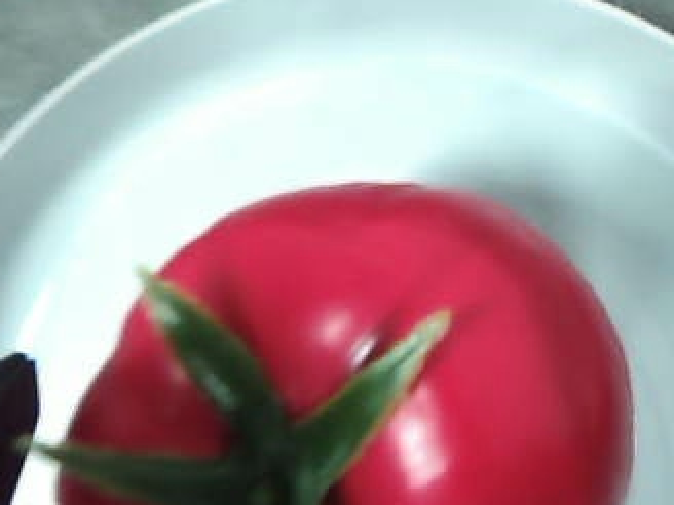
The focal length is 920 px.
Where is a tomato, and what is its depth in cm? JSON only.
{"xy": [473, 499], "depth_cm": 10.4}
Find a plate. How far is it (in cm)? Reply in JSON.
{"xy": [514, 89], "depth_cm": 17.5}
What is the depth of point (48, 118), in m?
0.18
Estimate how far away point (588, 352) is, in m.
0.12
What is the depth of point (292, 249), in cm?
11.9
